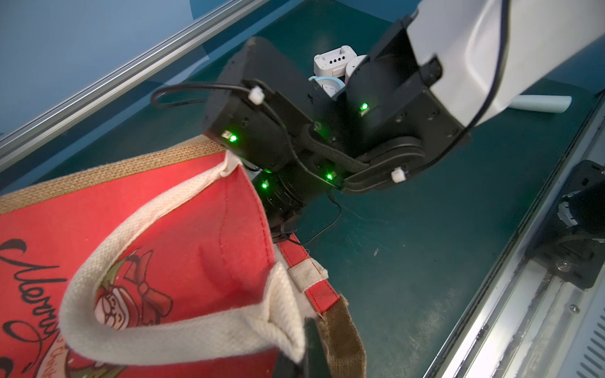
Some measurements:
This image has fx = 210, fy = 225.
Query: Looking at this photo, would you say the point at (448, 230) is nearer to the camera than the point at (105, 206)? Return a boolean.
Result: False
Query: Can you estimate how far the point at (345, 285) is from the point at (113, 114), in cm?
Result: 58.2
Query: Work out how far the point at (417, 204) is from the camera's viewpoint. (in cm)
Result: 34.2
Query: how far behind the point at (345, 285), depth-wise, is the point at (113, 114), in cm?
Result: 16.8
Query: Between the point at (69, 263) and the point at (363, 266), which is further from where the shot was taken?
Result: point at (363, 266)
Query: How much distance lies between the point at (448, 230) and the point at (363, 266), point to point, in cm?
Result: 14.1
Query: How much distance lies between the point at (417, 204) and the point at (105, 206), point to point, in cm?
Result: 38.8
